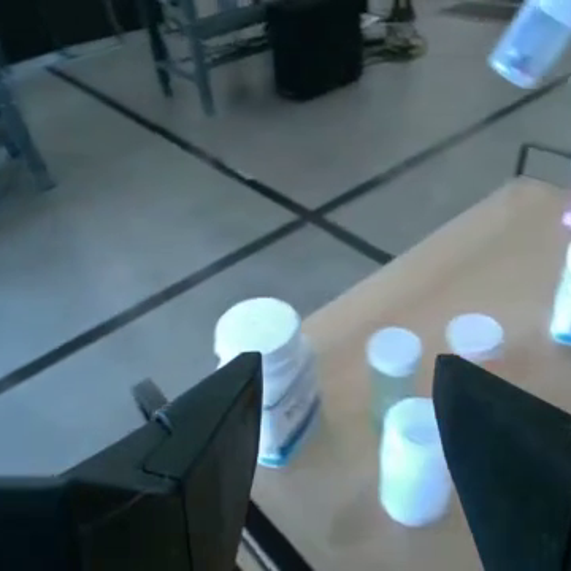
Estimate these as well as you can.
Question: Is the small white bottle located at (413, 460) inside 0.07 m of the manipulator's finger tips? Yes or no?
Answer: no

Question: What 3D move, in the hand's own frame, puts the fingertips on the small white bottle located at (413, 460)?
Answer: right by 0.032 m, down by 0.085 m, forward by 0.081 m

